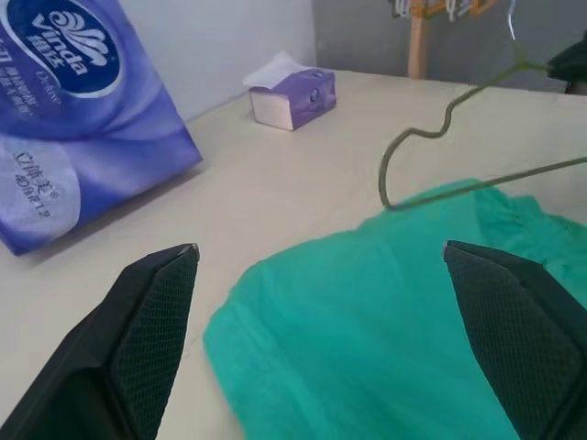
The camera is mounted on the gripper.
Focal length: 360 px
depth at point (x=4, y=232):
34.3 centimetres
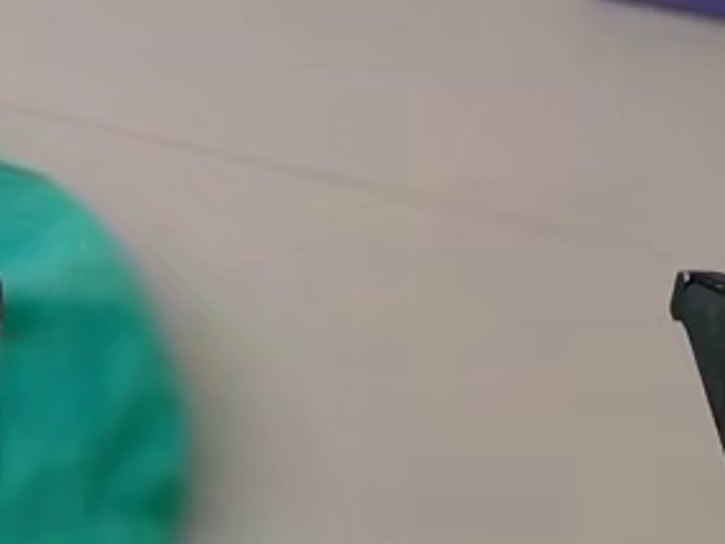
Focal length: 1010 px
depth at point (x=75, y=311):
22.2 centimetres
